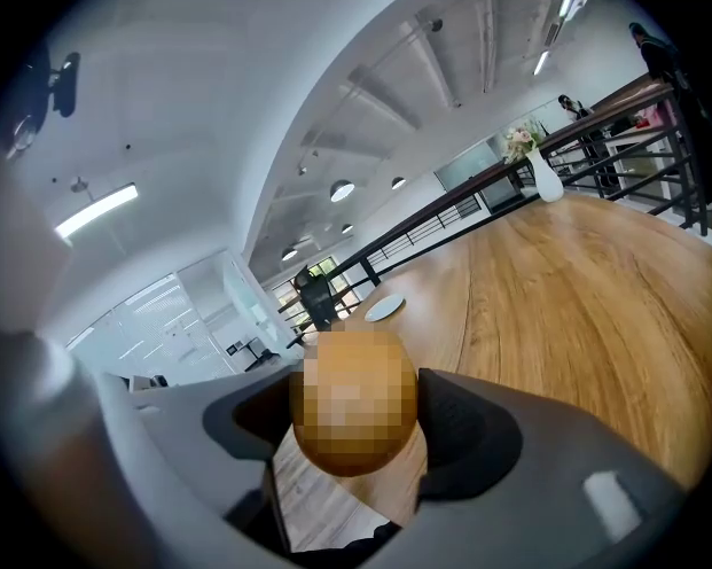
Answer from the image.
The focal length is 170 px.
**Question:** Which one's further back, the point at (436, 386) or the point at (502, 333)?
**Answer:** the point at (502, 333)

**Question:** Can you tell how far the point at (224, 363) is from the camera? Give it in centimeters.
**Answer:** around 212.0 cm

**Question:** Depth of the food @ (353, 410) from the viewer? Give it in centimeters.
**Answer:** around 6.7 cm

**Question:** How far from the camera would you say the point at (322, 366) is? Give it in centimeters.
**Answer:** around 8.0 cm

